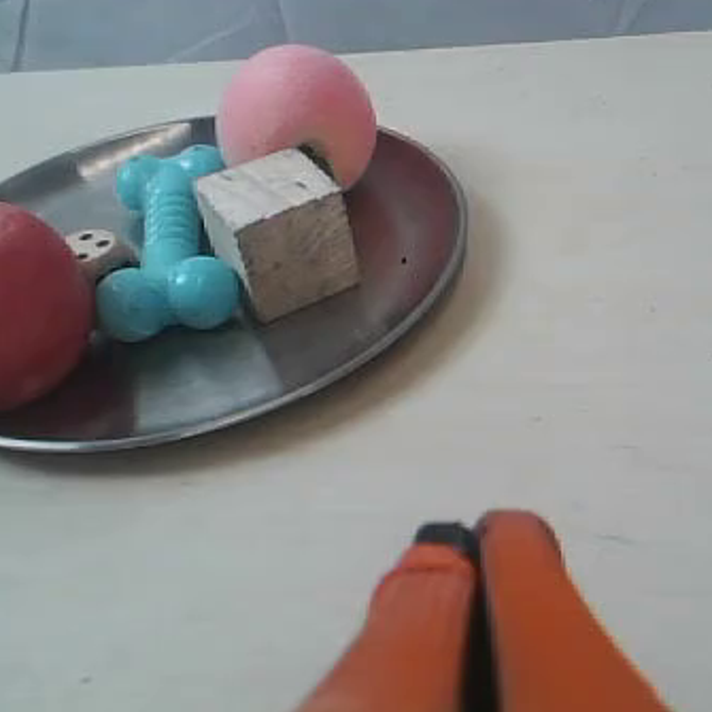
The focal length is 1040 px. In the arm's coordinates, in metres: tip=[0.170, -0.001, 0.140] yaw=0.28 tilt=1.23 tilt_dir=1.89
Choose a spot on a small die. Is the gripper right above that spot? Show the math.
Small die: at (100, 251)
Where the gripper would land: below the image
Gap right in the image ≈ -0.175 m
Gap up in the image ≈ 0.291 m
Image right, in the arm's axes = (cos(yaw), sin(yaw)) = (cos(0.28), sin(0.28)) = (0.961, 0.276)
Image up, in the arm's axes = (-sin(yaw), cos(yaw)) = (-0.276, 0.961)
Move = gap right · image right + gap up · image up = -0.175 · (0.961, 0.276) + 0.291 · (-0.276, 0.961) = (-0.248, 0.231) m
New position = tip + move = (0.170, -0.001) + (-0.248, 0.231) = (-0.078, 0.230) m
Distance to move = √((-0.248)² + 0.231²) = 0.339 m
Lined up (within 0.02 m)? 0.339 ≥ 0.02, so no
